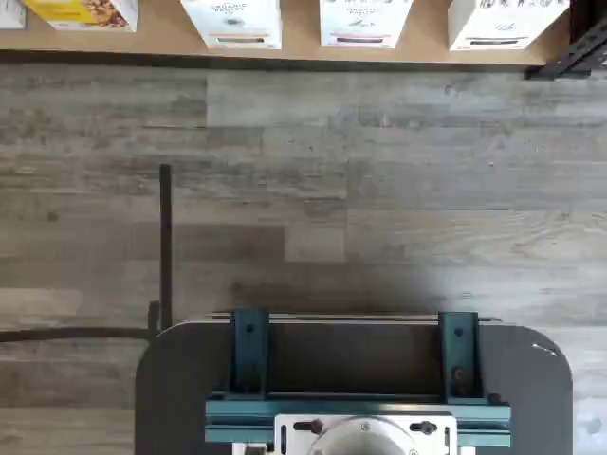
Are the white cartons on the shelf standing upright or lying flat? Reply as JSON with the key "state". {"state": "upright"}
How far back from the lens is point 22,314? About 1.006 m.
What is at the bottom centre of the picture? It is a metal device with teal rails and a silver plate, mounted on a dark base.
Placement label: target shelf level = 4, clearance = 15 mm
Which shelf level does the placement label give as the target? The target shelf level is 4.
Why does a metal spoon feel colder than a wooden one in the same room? Metal conducts heat away from your hand faster than wood does.
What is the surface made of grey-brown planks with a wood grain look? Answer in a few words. A wood-look plank floor
